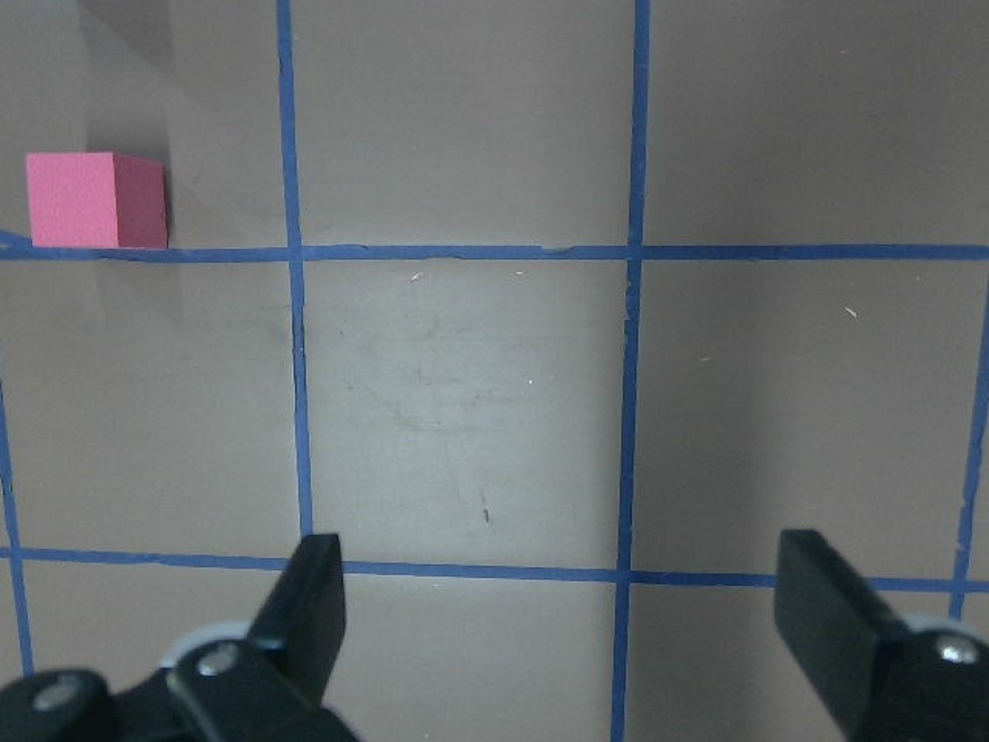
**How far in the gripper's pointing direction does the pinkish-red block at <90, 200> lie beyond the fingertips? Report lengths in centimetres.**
32.0

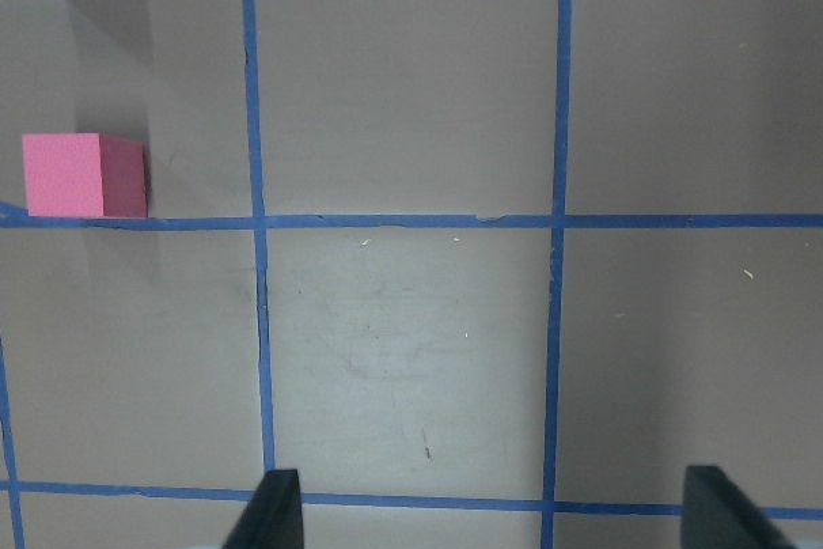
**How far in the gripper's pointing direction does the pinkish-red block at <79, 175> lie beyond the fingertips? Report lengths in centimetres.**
31.9

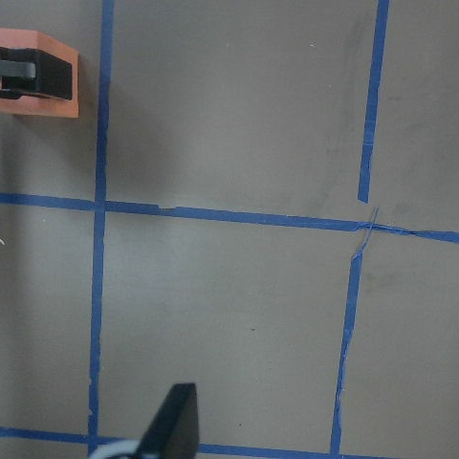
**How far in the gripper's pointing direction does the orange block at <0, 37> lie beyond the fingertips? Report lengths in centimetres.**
19.4

